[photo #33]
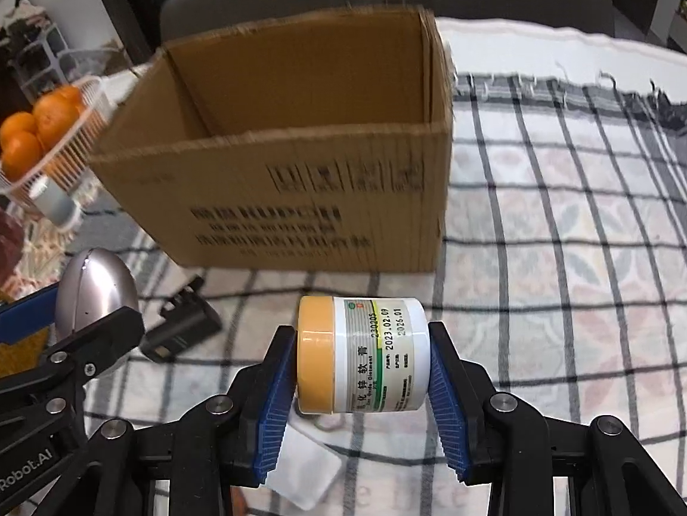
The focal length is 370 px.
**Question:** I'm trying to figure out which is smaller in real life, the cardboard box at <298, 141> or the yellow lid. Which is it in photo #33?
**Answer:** yellow lid

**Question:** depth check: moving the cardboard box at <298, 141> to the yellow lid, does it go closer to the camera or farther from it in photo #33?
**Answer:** closer

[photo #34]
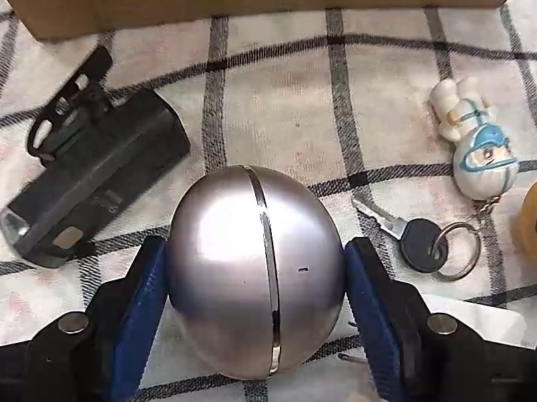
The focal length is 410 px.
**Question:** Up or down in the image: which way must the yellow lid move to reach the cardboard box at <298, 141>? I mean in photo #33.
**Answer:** up

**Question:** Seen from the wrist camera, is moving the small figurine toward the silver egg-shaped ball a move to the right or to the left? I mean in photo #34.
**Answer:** left

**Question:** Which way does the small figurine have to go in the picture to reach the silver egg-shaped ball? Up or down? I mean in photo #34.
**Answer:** down

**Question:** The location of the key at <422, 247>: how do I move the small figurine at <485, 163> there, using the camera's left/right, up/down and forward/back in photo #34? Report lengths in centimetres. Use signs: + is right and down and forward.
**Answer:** -2.2, 3.2, 0.8

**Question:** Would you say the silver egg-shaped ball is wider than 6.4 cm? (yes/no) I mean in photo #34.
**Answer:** No.

